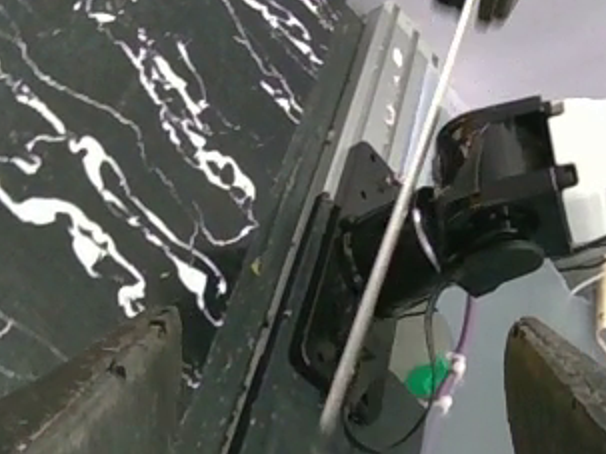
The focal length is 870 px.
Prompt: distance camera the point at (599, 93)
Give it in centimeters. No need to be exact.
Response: 75

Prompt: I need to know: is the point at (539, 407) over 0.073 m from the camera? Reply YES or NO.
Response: YES

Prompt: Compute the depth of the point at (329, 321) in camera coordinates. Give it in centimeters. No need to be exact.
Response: 49

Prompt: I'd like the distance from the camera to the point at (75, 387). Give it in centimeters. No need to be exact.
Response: 11

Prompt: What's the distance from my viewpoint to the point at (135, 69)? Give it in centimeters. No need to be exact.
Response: 46

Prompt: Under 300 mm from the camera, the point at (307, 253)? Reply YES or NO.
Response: NO

